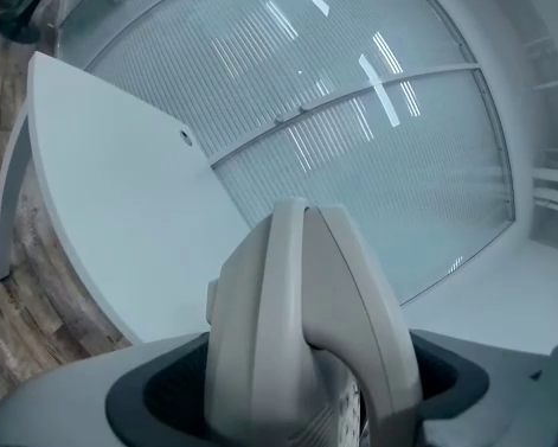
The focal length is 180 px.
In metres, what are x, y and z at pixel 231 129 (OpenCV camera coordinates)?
(-0.185, -0.355, 0.659)

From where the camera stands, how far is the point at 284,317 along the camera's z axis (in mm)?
66

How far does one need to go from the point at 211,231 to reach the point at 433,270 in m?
1.038

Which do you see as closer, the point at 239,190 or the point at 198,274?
the point at 198,274

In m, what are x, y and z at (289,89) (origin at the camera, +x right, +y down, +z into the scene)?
(0.023, -0.514, 0.618)

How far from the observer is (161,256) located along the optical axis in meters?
0.256

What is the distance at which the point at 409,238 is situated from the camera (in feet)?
2.286

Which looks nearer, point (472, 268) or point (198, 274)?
point (198, 274)

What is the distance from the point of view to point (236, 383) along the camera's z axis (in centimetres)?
5.8

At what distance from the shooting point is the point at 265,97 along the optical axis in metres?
0.631

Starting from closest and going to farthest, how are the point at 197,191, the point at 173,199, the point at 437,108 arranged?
1. the point at 173,199
2. the point at 197,191
3. the point at 437,108

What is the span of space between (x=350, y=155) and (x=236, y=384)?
0.755 m

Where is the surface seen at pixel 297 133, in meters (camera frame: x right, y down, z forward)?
(0.064, -0.349, 0.664)

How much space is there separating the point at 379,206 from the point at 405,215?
0.467 feet

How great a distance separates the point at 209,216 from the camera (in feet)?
1.569

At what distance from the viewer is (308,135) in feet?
2.173

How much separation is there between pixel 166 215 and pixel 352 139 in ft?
2.214

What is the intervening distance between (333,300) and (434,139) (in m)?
0.972

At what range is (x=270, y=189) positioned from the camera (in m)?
0.707

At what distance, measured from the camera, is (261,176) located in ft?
2.298

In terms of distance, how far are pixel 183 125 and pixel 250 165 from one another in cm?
29.4

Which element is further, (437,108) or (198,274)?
(437,108)

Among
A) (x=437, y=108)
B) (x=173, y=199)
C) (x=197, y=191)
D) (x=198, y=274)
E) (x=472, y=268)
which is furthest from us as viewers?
(x=472, y=268)
